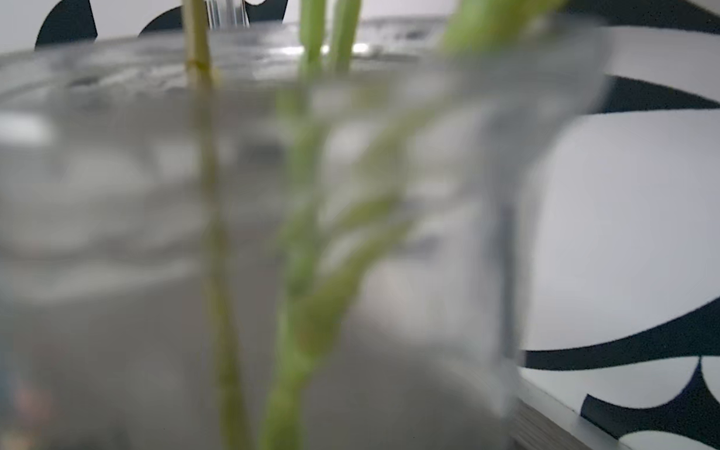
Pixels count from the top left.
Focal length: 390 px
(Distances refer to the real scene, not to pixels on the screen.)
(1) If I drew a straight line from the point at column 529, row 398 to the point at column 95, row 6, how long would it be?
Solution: 49.1 cm
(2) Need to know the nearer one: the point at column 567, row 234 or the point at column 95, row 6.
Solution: the point at column 567, row 234
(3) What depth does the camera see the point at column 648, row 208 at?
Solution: 22.8 cm
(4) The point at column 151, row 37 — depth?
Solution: 39.4 cm
